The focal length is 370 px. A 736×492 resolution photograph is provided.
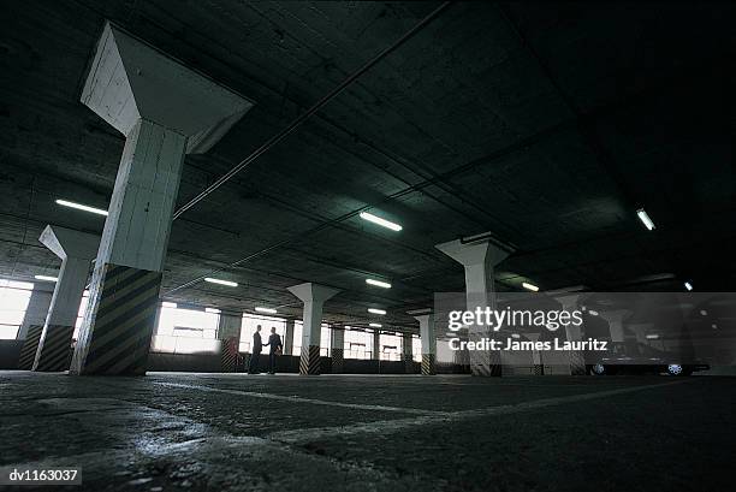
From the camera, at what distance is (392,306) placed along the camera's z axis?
2714cm

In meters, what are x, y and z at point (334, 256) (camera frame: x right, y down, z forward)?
(-1.50, 0.49, 16.61)

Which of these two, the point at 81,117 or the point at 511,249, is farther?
the point at 511,249

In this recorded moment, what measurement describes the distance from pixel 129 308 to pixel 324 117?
5295 millimetres

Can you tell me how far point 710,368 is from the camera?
72.8 ft

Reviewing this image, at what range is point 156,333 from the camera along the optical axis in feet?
86.5

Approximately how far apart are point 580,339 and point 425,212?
54.6 feet

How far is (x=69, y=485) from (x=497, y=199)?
37.3 ft

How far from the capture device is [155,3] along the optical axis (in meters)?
5.51

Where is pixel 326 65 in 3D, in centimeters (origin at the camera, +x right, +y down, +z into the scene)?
(-74, -323, 655)

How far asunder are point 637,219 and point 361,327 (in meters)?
29.6

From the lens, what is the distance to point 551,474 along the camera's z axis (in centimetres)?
92

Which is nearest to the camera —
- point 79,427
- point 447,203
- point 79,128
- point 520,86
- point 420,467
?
point 420,467

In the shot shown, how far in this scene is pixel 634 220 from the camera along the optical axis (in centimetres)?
1227

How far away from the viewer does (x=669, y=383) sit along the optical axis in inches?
313

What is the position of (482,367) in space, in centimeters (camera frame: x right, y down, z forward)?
(421, 446, 1343)

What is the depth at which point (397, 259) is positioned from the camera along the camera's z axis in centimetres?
1659

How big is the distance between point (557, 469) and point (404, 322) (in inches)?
1345

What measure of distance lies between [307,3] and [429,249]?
439 inches

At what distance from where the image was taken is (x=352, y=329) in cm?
3825

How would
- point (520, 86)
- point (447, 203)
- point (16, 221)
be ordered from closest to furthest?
1. point (520, 86)
2. point (447, 203)
3. point (16, 221)

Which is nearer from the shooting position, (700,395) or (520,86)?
(700,395)
